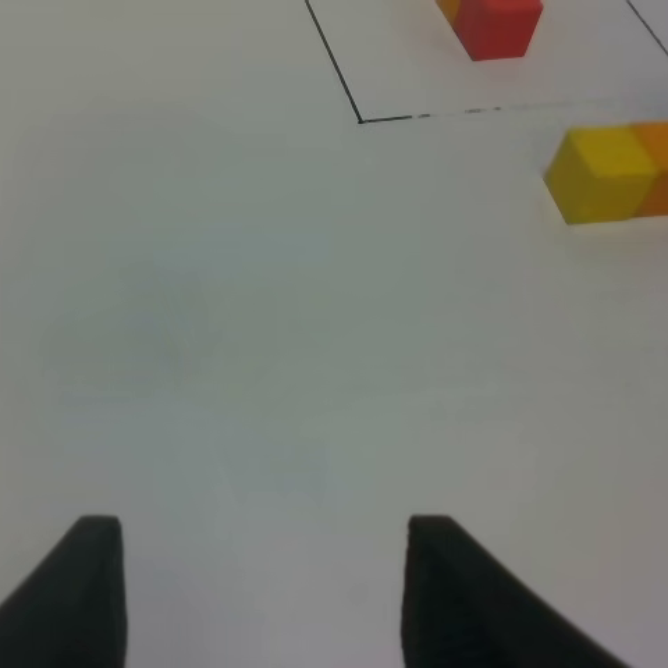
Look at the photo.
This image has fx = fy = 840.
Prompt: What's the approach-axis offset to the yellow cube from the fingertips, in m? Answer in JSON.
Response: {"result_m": 0.371}

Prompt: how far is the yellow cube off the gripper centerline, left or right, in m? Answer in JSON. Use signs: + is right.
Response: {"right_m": 0.194}

